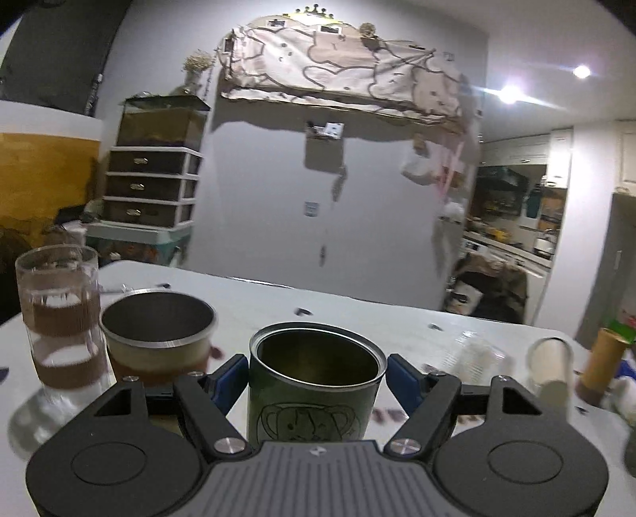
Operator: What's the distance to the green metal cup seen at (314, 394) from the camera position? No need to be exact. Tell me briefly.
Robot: It's about 0.12 m away.
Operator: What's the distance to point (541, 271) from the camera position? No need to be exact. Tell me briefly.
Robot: It's about 1.70 m away.
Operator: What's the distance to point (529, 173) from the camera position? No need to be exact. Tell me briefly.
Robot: It's about 2.12 m away.
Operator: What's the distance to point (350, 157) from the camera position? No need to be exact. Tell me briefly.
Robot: It's about 1.06 m away.
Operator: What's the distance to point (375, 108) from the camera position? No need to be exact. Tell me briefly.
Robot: It's about 0.96 m away.
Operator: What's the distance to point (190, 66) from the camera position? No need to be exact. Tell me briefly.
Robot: It's about 0.80 m away.
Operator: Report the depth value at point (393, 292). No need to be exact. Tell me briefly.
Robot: Close to 1.23 m.
